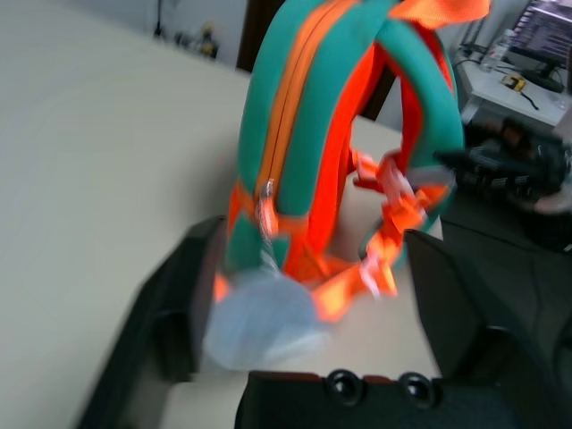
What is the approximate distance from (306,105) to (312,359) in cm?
21.6

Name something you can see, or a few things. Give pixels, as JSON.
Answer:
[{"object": "charm", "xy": [259, 322]}]

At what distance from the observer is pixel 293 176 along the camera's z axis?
245 millimetres

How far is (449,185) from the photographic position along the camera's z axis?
29.7 cm

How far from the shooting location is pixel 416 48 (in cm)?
23.8

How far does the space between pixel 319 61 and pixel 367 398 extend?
0.199 meters

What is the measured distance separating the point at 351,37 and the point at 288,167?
0.090 meters

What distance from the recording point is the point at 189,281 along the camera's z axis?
0.293 ft

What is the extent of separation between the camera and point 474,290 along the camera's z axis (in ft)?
0.286

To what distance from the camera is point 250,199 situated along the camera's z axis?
0.852 feet

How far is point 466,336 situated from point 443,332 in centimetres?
1.2

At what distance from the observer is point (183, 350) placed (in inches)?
3.50

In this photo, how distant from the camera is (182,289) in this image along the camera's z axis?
8.7 cm

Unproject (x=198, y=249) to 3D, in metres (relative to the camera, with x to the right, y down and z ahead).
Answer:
(-0.025, 0.010, 0.101)

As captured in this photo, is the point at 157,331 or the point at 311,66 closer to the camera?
the point at 157,331

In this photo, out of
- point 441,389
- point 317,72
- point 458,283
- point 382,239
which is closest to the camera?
point 441,389

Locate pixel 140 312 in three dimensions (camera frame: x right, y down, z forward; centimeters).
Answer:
(-3.3, 2.2, 8.0)

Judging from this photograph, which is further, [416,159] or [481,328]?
[416,159]
